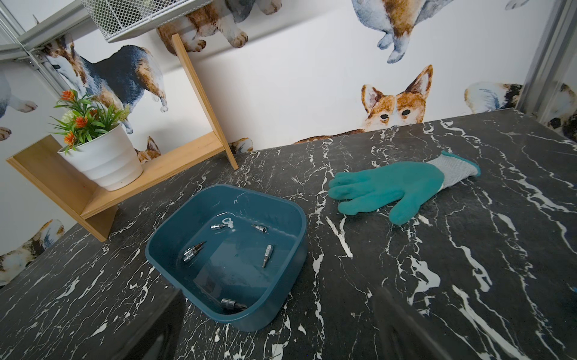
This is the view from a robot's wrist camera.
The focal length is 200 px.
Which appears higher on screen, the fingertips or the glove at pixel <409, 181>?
The glove at pixel <409, 181> is higher in the picture.

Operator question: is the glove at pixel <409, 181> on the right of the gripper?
yes

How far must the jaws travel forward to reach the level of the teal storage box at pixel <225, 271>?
16.1 cm.

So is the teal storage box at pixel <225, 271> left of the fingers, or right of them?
From what I can see, left.

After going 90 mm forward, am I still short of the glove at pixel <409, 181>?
yes

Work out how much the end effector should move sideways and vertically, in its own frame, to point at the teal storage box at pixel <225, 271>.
It's 8.7 cm left and 17.1 cm down.

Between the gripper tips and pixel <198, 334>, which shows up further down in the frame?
In the frame, pixel <198, 334> appears further down.

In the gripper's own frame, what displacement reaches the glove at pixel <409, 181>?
Shift 20.6 cm right, 5.7 cm down and 23.0 cm forward.

